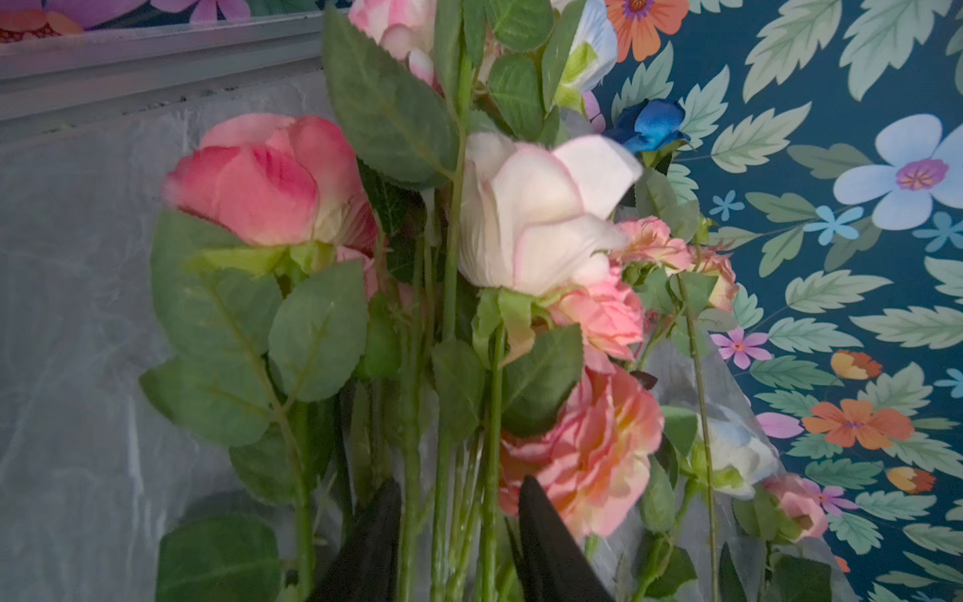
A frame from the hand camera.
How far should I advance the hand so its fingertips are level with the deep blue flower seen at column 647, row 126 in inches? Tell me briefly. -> Roughly 10.6 inches.
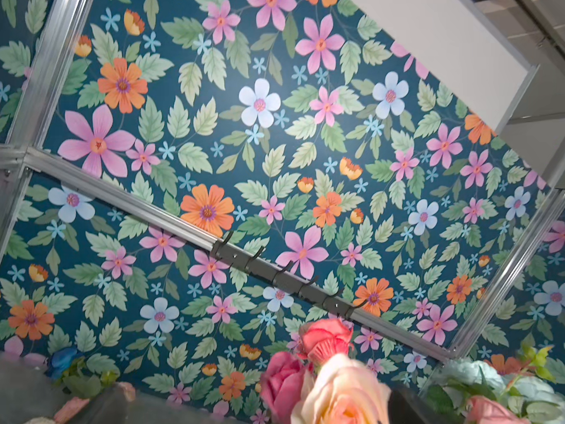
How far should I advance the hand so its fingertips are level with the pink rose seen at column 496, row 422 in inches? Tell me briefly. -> Roughly 4.3 inches.
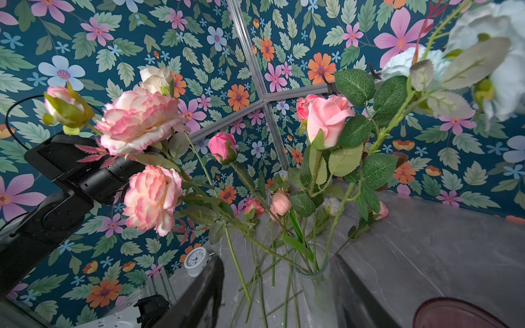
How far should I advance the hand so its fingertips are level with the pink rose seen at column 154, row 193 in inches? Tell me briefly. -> Roughly 3.2 inches.
